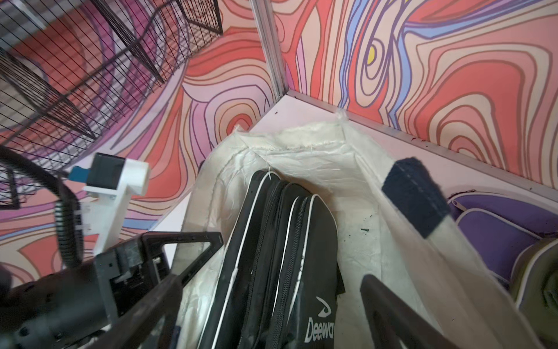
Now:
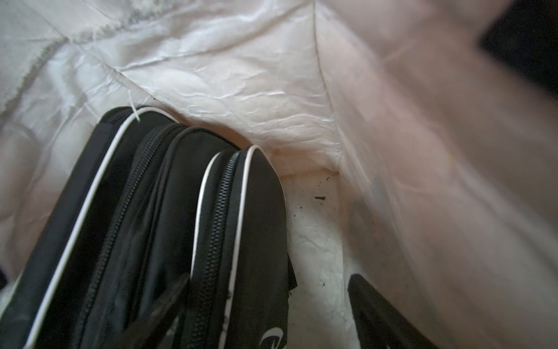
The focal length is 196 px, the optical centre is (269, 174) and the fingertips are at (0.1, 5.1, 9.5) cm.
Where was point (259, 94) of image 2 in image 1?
[327, 169]
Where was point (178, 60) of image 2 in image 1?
[292, 157]
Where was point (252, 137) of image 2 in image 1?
[320, 186]
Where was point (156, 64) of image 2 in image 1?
[281, 157]
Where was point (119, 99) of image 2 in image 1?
[255, 166]
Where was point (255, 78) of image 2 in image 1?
[326, 164]
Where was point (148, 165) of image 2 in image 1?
[274, 201]
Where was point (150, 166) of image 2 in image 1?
[274, 202]
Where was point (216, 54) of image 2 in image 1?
[310, 157]
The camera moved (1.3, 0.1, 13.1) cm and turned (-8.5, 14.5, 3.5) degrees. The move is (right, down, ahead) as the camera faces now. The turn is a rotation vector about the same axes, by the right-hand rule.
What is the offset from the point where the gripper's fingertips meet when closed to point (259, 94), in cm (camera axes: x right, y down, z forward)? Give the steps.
Same point in image 1: (327, 169)
Lens distortion: small, but non-square pixels can throw off triangulation
Estimated depth ≈ 11.8 cm
Right of the camera ≈ -0.6 cm
Down from the camera ≈ -4.5 cm
Offset = (right, down, depth) - fingertips = (-0.6, -4.5, 11.8) - (0.1, 5.1, 9.5) = (-0.7, -9.6, 2.3) cm
Would the fingertips close on that exact spot? no
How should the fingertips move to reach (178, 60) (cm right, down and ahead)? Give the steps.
Same point in image 1: (292, 157)
Lens distortion: small, but non-square pixels can throw off triangulation
Estimated depth ≈ 10.4 cm
Right of the camera ≈ -4.8 cm
Down from the camera ≈ -5.6 cm
Offset = (right, down, depth) - fingertips = (-4.8, -5.6, 10.4) - (0.1, 5.1, 9.5) = (-4.9, -10.7, 0.9) cm
Would the fingertips close on that exact spot? no
